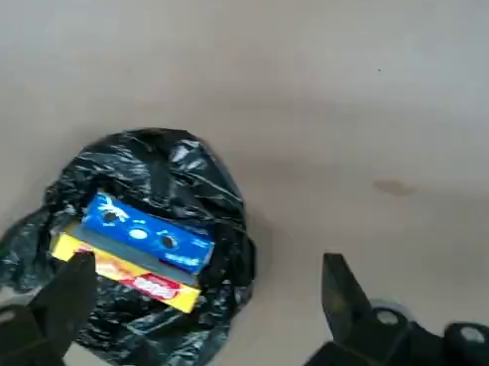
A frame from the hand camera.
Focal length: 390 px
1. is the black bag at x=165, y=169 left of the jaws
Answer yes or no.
yes
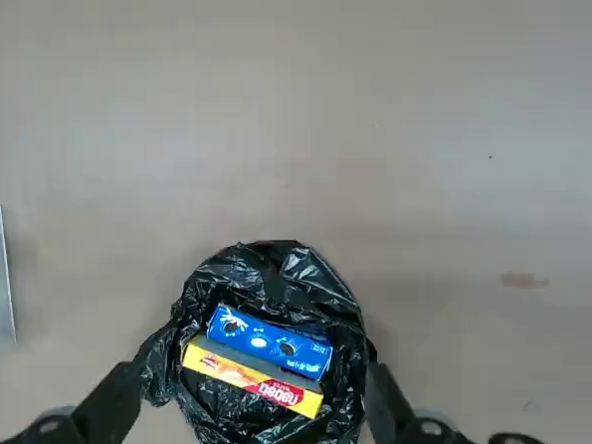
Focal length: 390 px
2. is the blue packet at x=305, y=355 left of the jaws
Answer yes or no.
no
